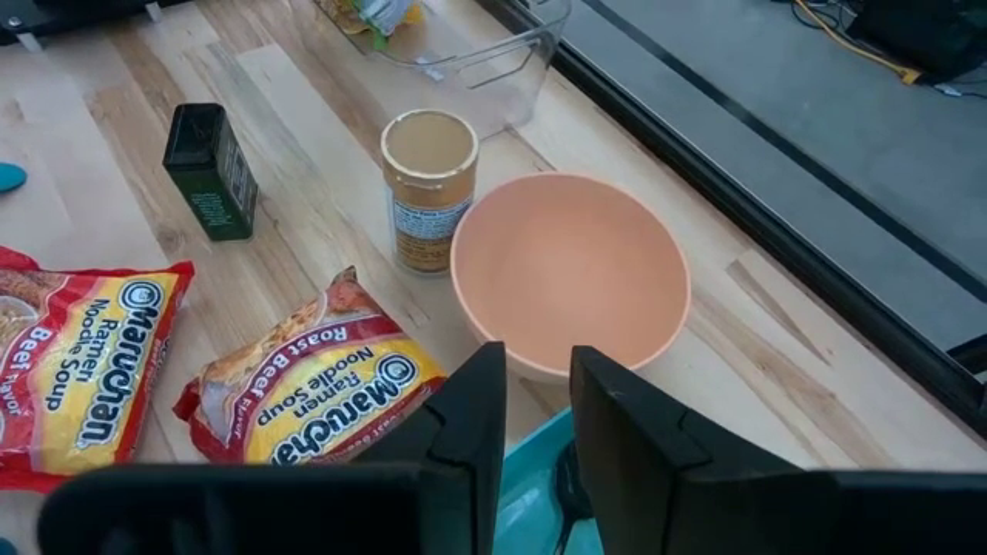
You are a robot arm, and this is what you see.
Does the dark green box at (207, 168) have to shift right or left so it's in the horizontal middle of the photo? -> right
right or left: where does the teal tray at (529, 514) have to go to get to the dark green box at (207, 168)? -> left
Which way along the image's horizontal axis does the dark green box at (207, 168) need to go to meet the peach bowl at (571, 272)? Reply with left or right. -> right
If the peach bowl at (571, 272) is your reference, is the teal tray at (529, 514) up or down in this image? -> down
The dark green box at (207, 168) doesn't move. Which direction in the frame, up or down, does the peach bowl at (571, 272) have to travel to reach it? -> up
